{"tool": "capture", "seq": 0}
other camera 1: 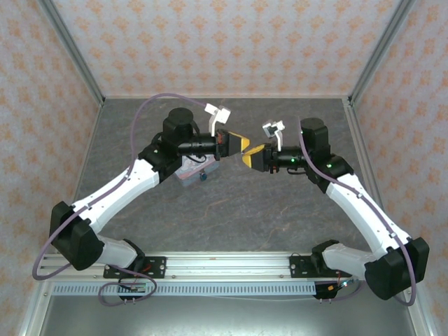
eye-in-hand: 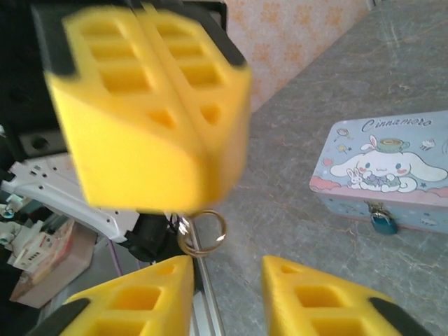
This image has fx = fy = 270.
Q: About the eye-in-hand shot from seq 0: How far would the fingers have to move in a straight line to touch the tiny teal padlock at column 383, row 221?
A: Approx. 31.5 cm
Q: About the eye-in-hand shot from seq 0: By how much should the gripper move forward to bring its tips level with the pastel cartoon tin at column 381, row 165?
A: Approx. 23.3 cm
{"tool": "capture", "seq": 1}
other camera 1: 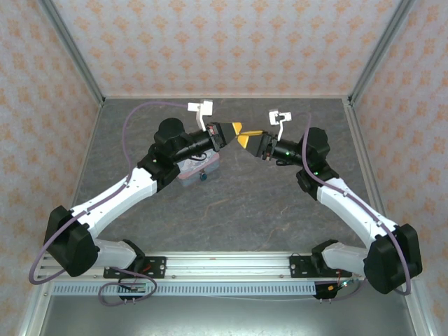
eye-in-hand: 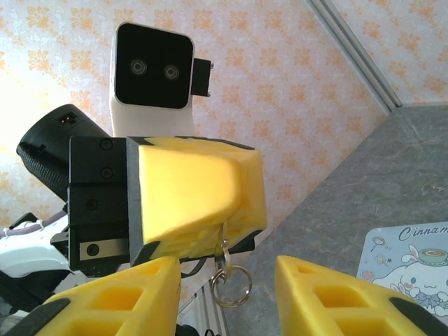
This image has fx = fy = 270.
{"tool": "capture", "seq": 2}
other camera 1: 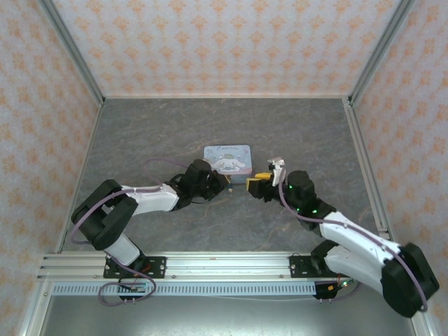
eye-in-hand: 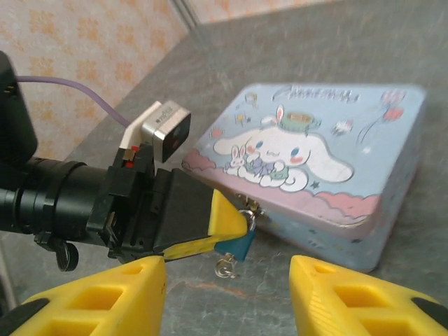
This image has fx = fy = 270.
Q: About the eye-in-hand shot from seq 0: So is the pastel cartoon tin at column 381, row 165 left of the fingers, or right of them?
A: Right
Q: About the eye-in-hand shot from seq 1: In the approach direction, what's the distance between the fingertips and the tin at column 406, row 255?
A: Approx. 19.0 cm
